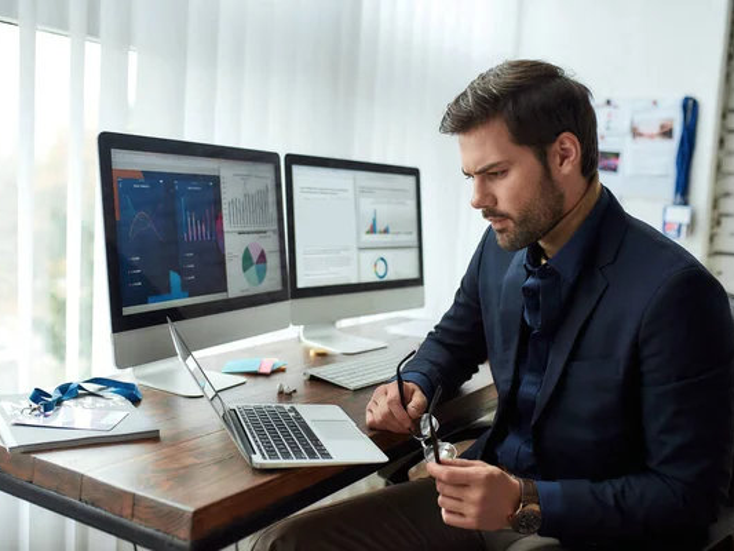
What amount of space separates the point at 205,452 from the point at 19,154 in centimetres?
83

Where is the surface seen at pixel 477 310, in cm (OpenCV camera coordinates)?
(24, 8, 165)

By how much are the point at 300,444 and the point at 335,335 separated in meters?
0.86

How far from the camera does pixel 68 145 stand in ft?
5.54

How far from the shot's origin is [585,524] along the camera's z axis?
1144mm

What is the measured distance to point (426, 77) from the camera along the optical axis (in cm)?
298

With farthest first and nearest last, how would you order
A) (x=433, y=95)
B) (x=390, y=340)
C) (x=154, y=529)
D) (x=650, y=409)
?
1. (x=433, y=95)
2. (x=390, y=340)
3. (x=650, y=409)
4. (x=154, y=529)

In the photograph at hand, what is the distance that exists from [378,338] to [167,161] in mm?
914

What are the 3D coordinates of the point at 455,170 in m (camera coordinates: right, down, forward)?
(0.39, -0.46, 3.27)

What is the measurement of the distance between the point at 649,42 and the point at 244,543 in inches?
102

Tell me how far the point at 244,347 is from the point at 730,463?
1314 millimetres

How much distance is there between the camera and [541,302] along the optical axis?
4.46 feet

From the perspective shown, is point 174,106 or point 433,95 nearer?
point 174,106

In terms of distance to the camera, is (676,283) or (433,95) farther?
(433,95)

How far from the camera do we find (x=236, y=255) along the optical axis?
171cm

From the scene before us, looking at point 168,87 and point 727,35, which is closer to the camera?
point 168,87

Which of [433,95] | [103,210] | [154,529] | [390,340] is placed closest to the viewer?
[154,529]

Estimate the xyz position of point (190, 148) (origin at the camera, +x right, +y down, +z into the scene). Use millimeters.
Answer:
(-373, -269, 1576)

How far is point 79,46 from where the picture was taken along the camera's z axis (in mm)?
1659

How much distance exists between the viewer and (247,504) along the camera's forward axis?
3.43 feet

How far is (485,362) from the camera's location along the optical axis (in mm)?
1909

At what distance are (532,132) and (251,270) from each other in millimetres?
752

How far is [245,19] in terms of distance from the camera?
2117mm
